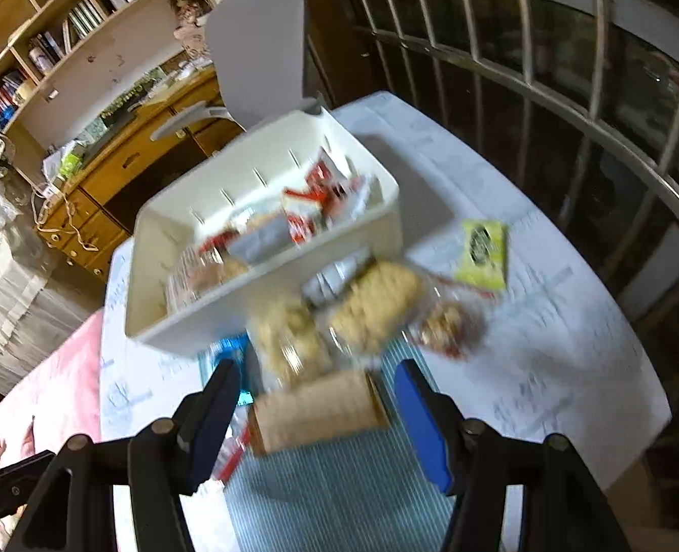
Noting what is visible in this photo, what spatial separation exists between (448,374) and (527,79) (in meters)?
0.428

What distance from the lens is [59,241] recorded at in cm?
95.5

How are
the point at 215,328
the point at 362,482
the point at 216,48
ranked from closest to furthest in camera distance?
the point at 362,482, the point at 215,328, the point at 216,48

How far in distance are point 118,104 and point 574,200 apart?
1698 millimetres

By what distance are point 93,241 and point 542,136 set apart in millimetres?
1578

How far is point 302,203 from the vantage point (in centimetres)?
33.0

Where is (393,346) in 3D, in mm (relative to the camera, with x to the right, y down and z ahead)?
(51, 65, 279)

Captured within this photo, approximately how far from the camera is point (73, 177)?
2.929 feet

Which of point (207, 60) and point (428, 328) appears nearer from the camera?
point (428, 328)

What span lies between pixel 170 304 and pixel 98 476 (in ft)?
0.981

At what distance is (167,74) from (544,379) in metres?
1.740

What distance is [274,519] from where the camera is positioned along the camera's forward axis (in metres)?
0.218

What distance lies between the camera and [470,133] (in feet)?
1.867

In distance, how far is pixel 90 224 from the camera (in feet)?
3.299

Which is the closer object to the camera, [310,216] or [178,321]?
[178,321]

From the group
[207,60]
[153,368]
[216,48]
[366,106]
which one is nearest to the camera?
[153,368]

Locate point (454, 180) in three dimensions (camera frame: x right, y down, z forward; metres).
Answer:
(0.146, -0.119, 0.360)

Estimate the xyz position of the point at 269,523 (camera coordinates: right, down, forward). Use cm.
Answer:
(-6.1, 23.1, 21.7)

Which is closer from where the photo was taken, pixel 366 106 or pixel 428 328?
pixel 428 328

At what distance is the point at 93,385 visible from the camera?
1.749 feet

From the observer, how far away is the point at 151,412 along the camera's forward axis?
12.42 inches

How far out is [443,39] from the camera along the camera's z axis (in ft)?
1.464

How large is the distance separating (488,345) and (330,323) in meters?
0.147
